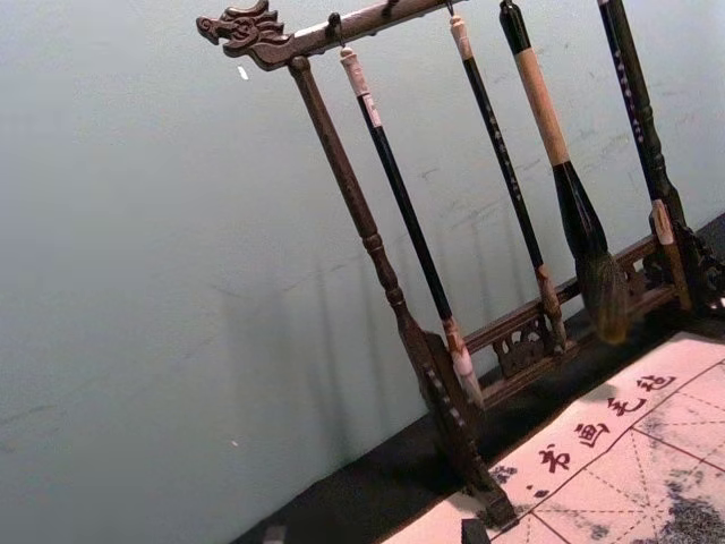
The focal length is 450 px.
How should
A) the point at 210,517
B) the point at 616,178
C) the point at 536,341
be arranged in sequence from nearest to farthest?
the point at 536,341, the point at 210,517, the point at 616,178

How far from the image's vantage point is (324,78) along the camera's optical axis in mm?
363

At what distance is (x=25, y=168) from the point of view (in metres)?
0.309

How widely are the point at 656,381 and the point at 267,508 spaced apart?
0.323 m

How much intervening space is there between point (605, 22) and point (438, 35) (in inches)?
5.95

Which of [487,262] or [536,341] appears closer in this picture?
[536,341]

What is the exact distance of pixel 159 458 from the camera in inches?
14.24

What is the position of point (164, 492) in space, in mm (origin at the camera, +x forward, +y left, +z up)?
(364, 164, -187)

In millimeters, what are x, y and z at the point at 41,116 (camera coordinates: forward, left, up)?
(308, 225, 104)

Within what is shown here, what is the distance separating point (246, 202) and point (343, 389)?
184 mm

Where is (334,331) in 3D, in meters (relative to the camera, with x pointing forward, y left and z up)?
(0.394, 0.026, -0.058)

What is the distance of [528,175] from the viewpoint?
17.11 inches

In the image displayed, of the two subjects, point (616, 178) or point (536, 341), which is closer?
point (536, 341)

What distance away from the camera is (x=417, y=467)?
1.027 ft

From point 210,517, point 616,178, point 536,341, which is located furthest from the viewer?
point 616,178

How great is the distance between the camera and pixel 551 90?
0.431m

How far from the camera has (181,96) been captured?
0.334 m

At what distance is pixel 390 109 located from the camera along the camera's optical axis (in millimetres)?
386

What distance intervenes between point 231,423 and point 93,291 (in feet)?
0.499

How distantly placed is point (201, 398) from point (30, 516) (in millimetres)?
148

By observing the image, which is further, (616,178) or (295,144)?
(616,178)

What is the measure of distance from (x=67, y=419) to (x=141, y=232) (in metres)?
0.155

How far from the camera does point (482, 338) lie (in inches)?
11.40
